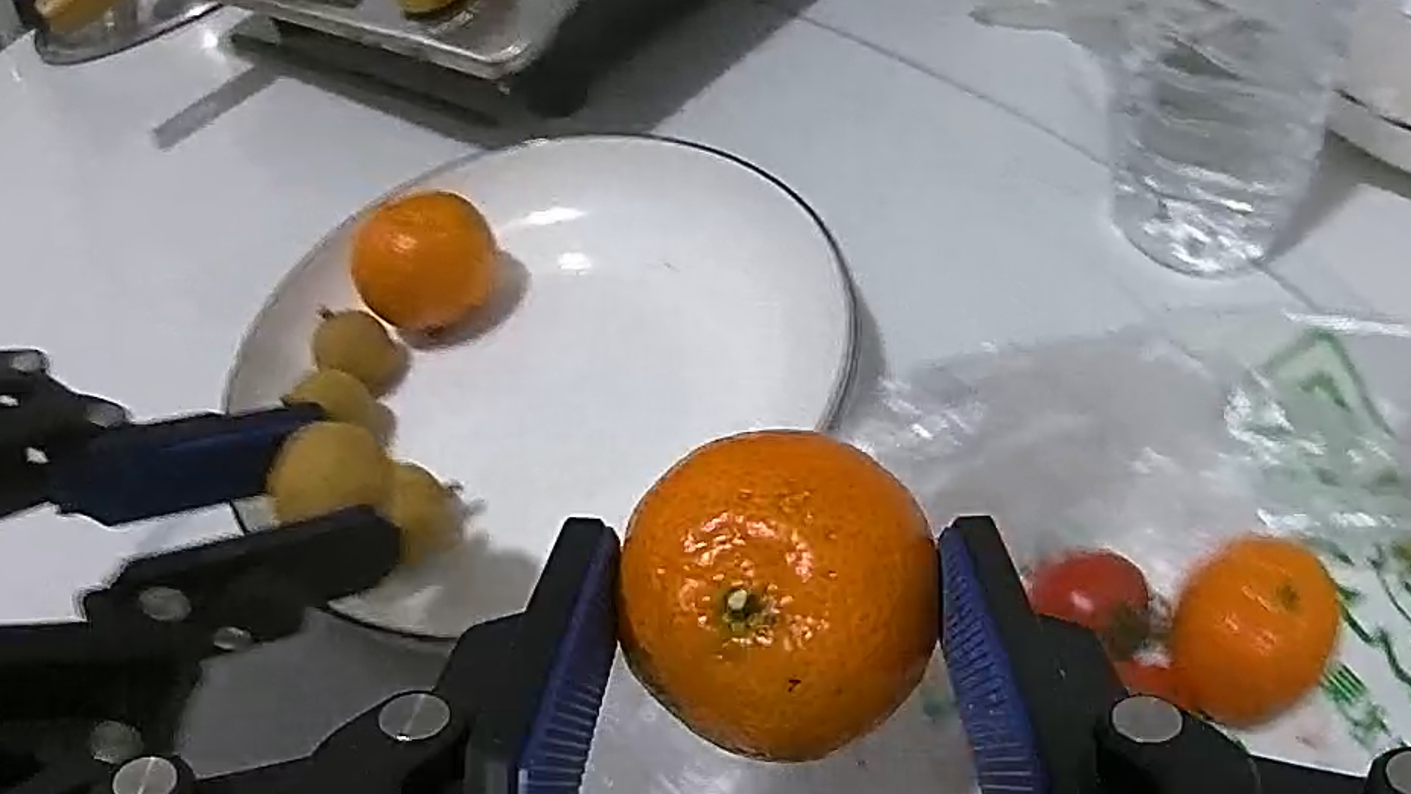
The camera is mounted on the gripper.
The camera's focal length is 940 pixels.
With the camera looking straight north, which compass direction, east or west, leads from the orange seen at (x=776, y=565) toward the red tomato seen at (x=1089, y=586)?
east
Which side of the frame, right or left, would you cut away to lose the red tomato seen at (x=1089, y=586) while keeping the orange seen at (x=776, y=565)?
right
If the camera were focused on the orange seen at (x=776, y=565), would switching to the red tomato seen at (x=1089, y=586) mean focusing nearer?
no
